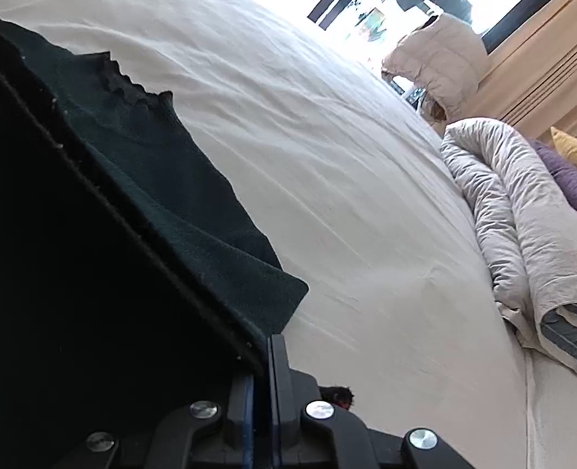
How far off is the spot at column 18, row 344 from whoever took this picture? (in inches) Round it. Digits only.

5

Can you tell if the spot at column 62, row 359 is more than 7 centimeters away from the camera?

yep

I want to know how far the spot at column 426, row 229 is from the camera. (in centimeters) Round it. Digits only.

56

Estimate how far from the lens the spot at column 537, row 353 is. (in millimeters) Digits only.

663

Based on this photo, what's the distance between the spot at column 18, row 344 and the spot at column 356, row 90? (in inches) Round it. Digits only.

36

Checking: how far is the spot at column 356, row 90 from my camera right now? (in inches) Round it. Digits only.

34

